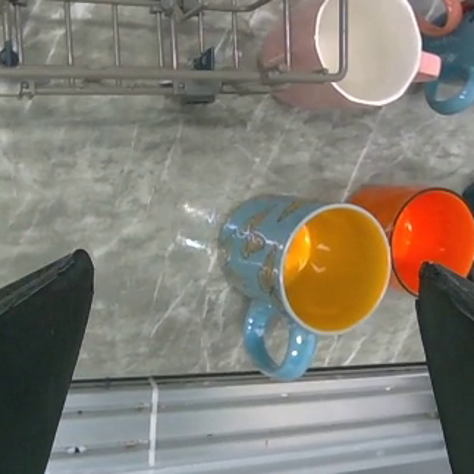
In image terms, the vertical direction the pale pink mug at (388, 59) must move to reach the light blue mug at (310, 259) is down.
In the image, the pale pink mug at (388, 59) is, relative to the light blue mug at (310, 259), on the right.
